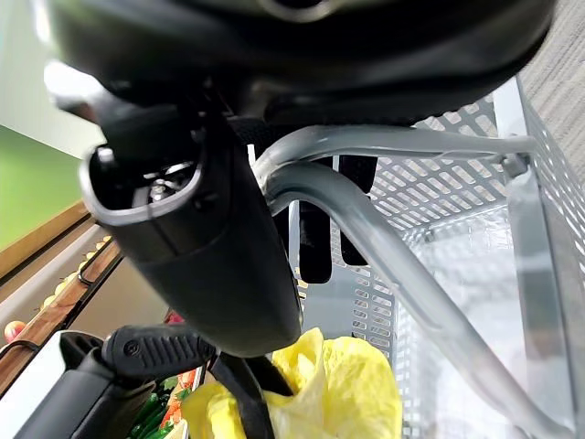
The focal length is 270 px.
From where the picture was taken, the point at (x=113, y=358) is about 0.13 metres away.
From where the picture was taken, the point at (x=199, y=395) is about 0.15 metres away.
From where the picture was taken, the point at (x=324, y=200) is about 0.08 metres away.
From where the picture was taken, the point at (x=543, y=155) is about 0.18 metres away.
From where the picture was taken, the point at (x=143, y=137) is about 0.05 metres away.
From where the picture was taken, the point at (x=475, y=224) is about 0.33 metres away.
